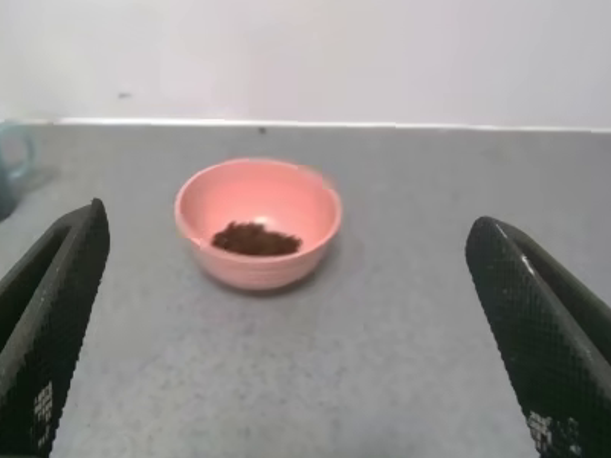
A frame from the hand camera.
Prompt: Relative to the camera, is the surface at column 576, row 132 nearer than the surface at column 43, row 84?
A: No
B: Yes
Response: A: No

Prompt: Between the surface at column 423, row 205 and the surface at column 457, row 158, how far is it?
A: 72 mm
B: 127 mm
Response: B: 127 mm

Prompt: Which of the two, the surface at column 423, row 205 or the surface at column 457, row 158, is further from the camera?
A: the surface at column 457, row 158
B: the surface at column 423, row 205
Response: A: the surface at column 457, row 158

